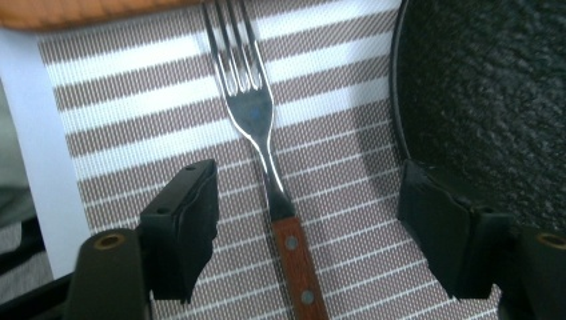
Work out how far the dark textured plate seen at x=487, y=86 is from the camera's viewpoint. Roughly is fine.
About 15 cm.
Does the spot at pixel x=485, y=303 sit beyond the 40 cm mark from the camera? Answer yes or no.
No.
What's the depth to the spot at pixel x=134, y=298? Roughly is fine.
About 5 cm.
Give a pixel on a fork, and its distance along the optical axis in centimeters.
x=258, y=120, 14 cm
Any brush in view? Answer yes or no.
No.
